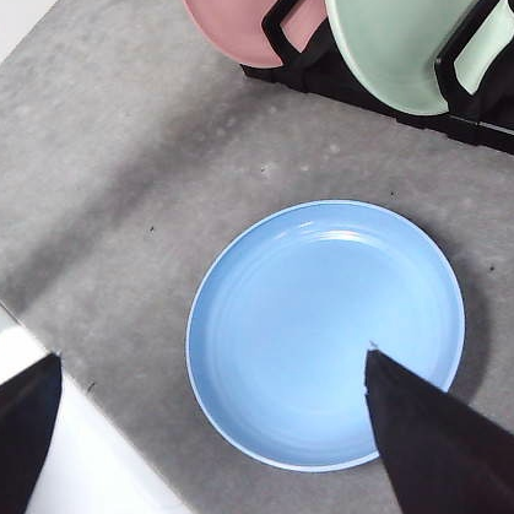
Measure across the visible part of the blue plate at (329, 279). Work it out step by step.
Real size ≈ 19.7 cm
Edge pixels: (219, 431), (424, 233)
Apparent size = √((424 - 219)² + (431 - 233)²) = 285 px
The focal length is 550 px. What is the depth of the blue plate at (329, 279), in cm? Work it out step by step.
Depth = focal length · real size / apparent size = 550 · 19.7 / 285 = 38.0 cm
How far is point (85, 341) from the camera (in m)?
0.51
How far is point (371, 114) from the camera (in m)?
0.49
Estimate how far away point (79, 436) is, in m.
0.46
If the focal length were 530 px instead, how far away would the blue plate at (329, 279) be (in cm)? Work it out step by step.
Depth = focal length · real size / apparent size = 530 · 19.7 / 285 = 36.6 cm
